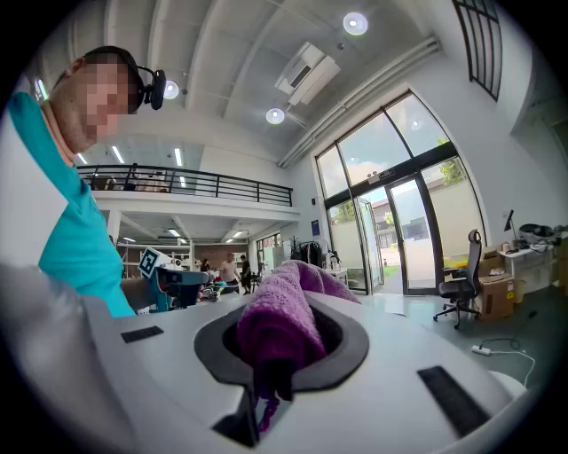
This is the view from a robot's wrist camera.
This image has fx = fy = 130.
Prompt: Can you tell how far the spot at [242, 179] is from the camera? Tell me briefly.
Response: The range from the camera to the spot at [242, 179] is 13.0 feet.

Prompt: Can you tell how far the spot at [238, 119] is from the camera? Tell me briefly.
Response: The range from the camera to the spot at [238, 119] is 12.6 feet.

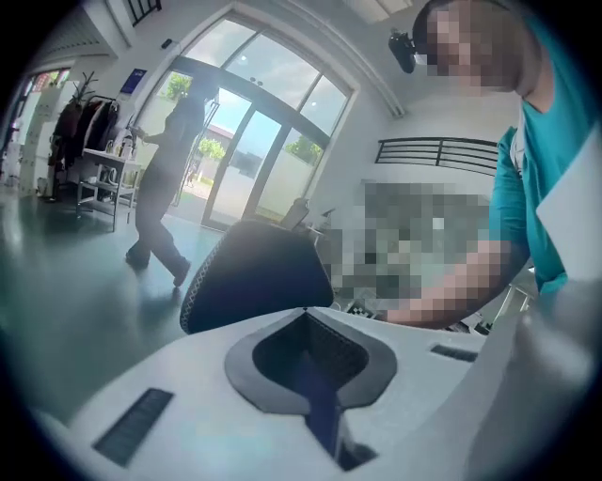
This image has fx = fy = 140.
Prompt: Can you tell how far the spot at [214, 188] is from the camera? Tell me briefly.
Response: The range from the camera to the spot at [214, 188] is 7.3 feet.

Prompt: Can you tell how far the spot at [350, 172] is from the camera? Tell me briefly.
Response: The range from the camera to the spot at [350, 172] is 10.1 feet.

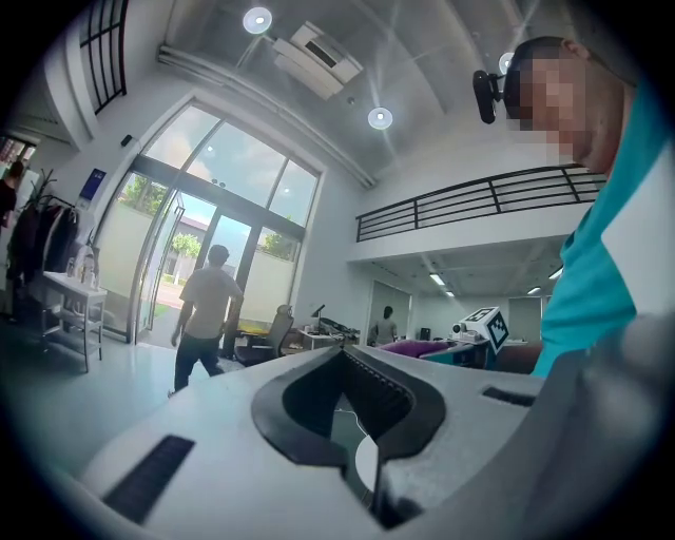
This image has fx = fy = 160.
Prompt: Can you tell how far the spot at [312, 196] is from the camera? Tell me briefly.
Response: The range from the camera to the spot at [312, 196] is 12.0 feet.

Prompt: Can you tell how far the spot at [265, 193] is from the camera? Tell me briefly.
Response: The range from the camera to the spot at [265, 193] is 9.5 feet.

